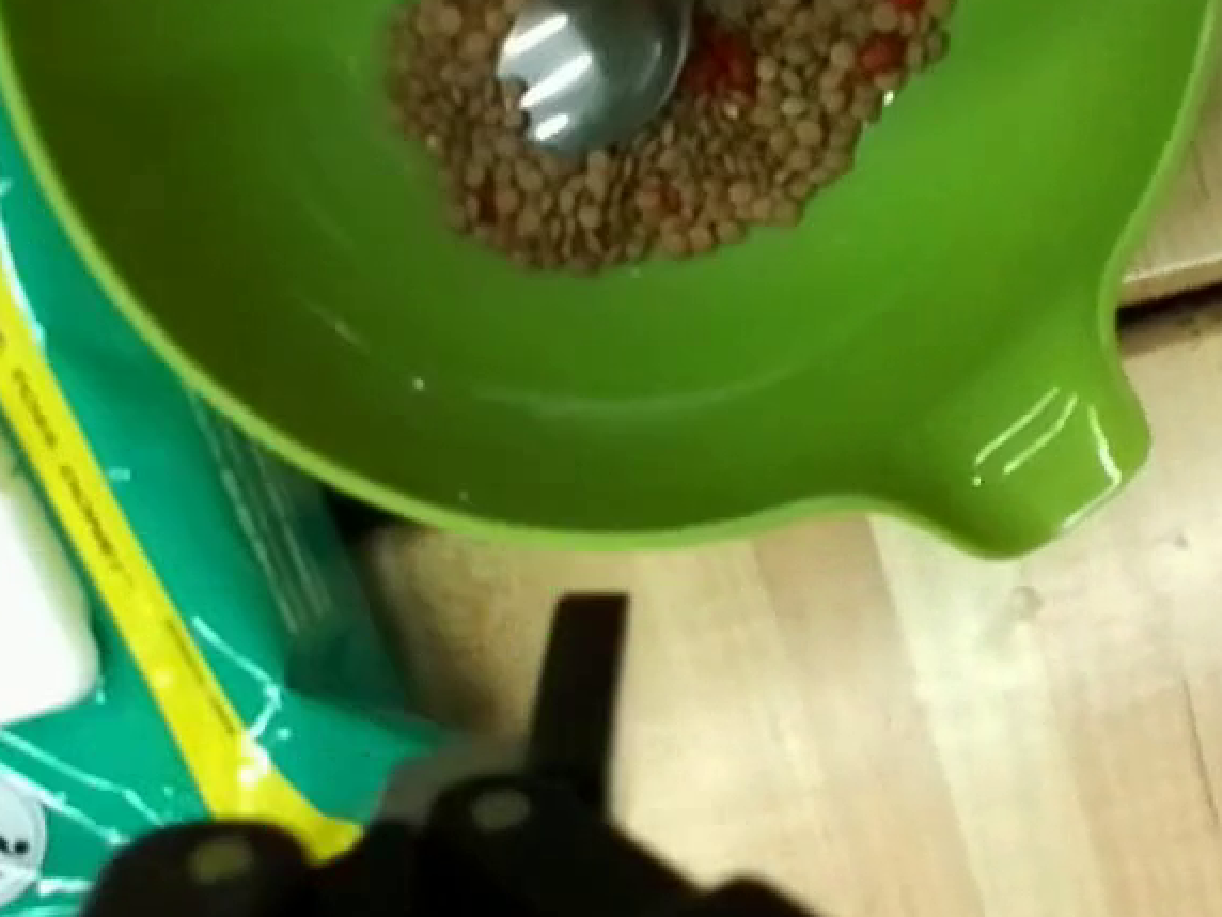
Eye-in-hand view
Q: Let's figure out how wide the handle at (1030, 443) is. (in mm)
A: 37 mm.
Q: depth of the handle at (1030, 443)
(in mm)
A: 241 mm.
